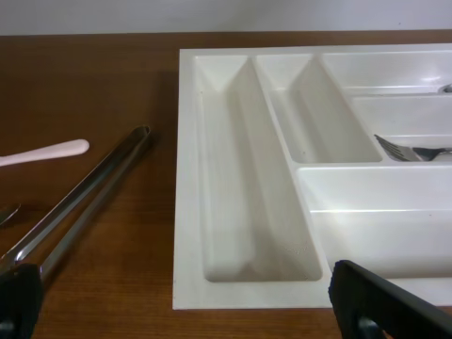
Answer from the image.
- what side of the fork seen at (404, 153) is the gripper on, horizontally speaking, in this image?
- Left.
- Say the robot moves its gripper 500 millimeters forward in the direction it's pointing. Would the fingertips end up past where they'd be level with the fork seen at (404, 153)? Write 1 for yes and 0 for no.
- 1
